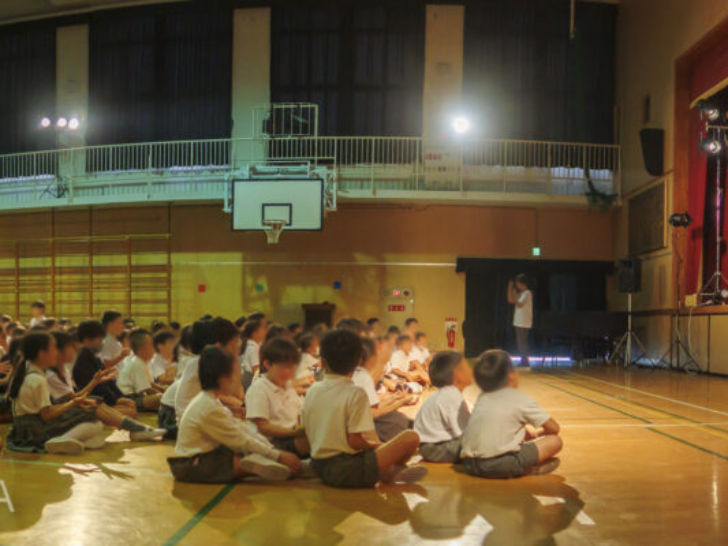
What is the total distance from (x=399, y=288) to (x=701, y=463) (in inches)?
447

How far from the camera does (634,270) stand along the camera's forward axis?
1278 cm

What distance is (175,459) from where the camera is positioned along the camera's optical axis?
13.5ft

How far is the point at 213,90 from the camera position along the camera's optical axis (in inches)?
656

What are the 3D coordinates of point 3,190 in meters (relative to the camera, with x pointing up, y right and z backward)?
(1.76, -7.61, -17.41)

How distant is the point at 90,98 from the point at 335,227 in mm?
6182

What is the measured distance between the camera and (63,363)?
548 centimetres

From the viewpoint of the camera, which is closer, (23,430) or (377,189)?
(23,430)

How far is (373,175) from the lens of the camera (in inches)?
596

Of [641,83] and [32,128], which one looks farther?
[32,128]

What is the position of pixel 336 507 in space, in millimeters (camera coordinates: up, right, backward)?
(-1040, -116, -3495)

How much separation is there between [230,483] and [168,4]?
15168 mm

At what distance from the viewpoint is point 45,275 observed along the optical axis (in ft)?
56.9

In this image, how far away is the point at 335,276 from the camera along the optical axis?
15.8 meters

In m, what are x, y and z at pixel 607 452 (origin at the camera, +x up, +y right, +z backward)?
(-1.14, 1.55, -4.84)

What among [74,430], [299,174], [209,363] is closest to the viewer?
[209,363]

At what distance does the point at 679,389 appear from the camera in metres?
8.88

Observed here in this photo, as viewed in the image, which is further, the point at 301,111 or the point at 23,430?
the point at 301,111

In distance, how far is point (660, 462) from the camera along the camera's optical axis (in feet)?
14.7

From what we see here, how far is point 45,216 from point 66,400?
13.0 meters

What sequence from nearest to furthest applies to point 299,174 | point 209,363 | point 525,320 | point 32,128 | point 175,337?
point 209,363 → point 175,337 → point 525,320 → point 299,174 → point 32,128

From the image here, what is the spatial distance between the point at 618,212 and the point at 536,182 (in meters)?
1.81

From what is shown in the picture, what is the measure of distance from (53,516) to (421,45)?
14.0 m
